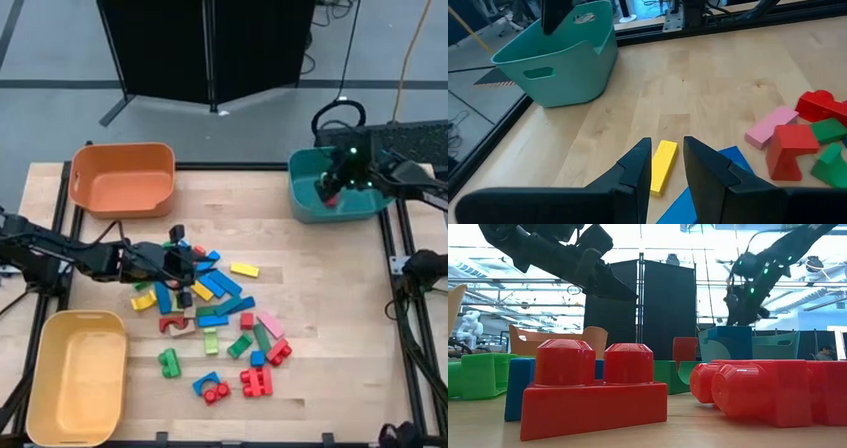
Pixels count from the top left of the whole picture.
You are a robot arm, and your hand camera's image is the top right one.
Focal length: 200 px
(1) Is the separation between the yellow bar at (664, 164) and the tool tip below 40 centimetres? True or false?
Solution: True
